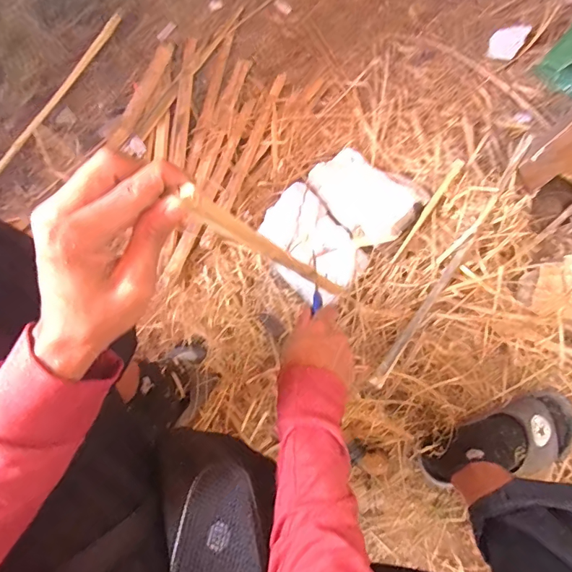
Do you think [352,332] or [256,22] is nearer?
[352,332]

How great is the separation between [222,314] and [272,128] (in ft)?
1.369

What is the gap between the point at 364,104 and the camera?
0.908m

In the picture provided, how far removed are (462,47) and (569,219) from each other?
461mm

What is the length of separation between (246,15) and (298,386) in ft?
3.170

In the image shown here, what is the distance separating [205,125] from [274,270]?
14.66 inches

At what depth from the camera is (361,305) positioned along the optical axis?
731 millimetres

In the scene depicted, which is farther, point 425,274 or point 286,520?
point 425,274

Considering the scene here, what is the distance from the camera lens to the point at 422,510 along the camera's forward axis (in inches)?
26.65

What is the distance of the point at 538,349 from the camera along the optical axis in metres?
0.715

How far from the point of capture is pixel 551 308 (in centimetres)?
71.4

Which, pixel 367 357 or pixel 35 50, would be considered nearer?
pixel 367 357

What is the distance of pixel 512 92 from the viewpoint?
0.923m

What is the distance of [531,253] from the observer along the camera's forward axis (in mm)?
770

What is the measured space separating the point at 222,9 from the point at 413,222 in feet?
2.392

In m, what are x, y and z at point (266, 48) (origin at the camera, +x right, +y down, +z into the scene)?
(-0.044, -0.552, 0.982)

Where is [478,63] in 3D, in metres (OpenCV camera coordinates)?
(0.432, -0.499, 0.951)

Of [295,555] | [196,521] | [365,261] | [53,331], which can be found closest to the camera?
[53,331]

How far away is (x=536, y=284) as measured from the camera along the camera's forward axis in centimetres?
74.0

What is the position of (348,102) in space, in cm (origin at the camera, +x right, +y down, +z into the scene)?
(13.2, -38.7, 89.3)

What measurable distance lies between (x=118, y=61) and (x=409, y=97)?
66.6 centimetres

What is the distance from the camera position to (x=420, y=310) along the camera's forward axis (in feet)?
2.342

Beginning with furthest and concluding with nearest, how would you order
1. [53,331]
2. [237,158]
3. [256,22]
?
[256,22]
[237,158]
[53,331]
